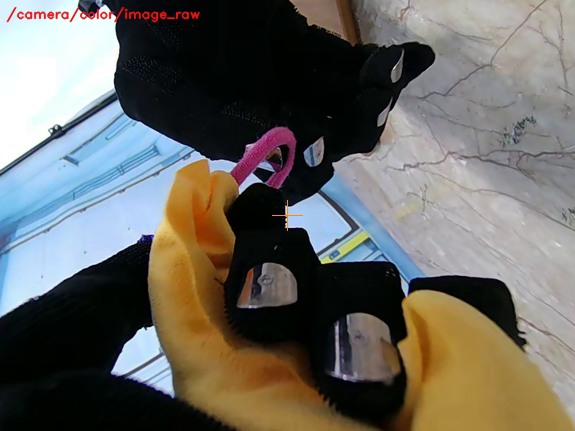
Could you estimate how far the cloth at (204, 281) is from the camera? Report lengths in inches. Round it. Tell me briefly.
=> Its depth is about 3 inches.
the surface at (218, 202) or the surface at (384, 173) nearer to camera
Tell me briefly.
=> The surface at (218, 202) sits closer.
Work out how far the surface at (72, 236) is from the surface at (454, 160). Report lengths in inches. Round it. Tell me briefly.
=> My estimate is 33 inches.
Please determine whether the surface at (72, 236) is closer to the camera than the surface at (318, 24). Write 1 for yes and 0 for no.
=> 0
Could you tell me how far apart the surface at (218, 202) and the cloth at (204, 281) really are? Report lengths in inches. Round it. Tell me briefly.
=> Approximately 1 inch.
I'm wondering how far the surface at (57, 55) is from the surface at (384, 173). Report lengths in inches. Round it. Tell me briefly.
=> That's roughly 44 inches.
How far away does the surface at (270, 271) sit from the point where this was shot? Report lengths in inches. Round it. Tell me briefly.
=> 3 inches from the camera.
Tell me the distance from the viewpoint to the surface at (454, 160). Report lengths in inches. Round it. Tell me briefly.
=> It's 10 inches away.
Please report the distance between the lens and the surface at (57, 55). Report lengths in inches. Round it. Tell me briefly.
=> It's 41 inches away.
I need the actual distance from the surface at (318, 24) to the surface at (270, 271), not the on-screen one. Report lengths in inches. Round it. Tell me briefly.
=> I'd say 13 inches.
